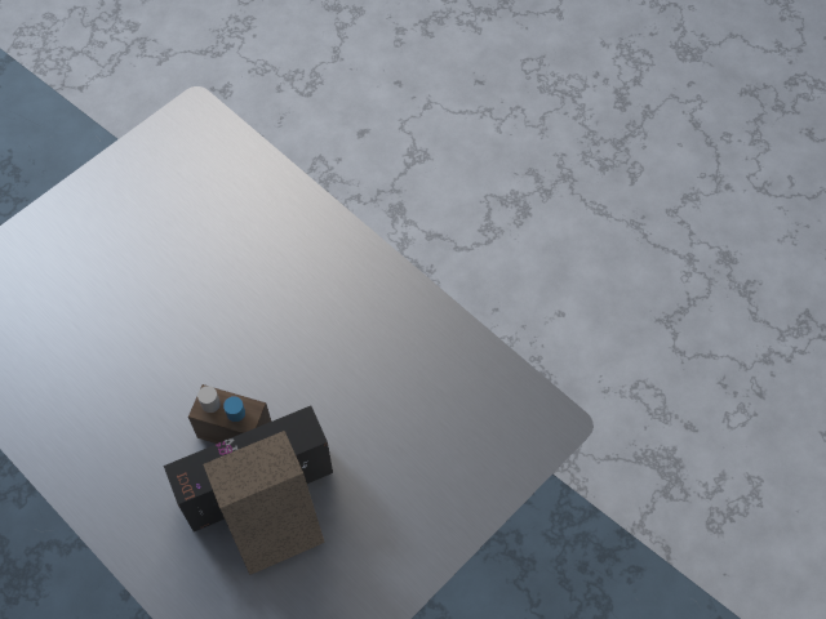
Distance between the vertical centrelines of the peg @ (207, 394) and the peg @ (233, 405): 2.5 cm
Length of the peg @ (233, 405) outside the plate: 1.8 cm
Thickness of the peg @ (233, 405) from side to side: 1.7 cm
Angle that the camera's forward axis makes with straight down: 28 degrees
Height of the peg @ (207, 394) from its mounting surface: 2.2 cm
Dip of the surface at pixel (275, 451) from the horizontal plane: 11 degrees
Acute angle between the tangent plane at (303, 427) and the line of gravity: 90 degrees
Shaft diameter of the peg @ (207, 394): 1.7 cm
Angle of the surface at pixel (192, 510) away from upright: 0 degrees
